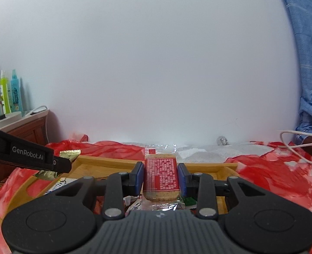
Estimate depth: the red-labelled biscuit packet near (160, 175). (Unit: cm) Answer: roughly 13.0 centimetres
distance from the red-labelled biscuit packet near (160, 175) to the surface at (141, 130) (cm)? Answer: roughly 40.2 centimetres
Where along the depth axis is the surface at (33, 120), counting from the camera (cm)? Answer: roughly 45.6 centimetres
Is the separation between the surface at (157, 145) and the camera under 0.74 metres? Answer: yes
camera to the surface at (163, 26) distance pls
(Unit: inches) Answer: roughly 16.4 inches
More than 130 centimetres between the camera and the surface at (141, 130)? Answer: no
